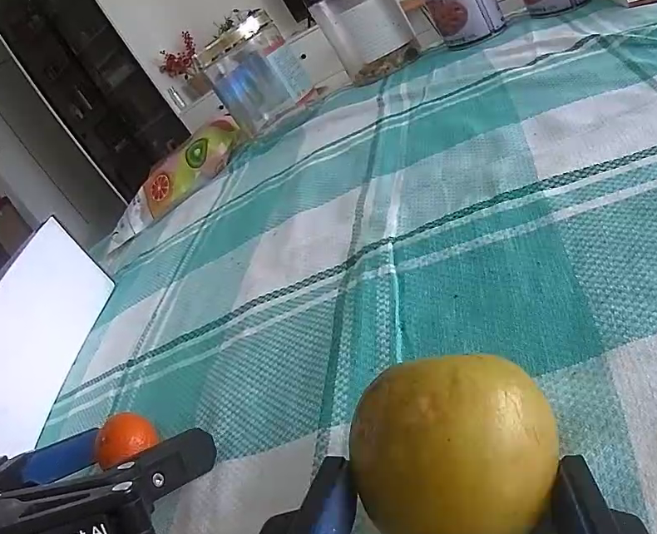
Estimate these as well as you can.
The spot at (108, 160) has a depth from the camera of 3383mm.
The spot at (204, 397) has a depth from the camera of 238mm.
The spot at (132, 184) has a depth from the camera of 3459mm.
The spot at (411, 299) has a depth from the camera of 202mm.
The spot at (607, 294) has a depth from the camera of 146mm.
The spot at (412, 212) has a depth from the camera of 253mm.
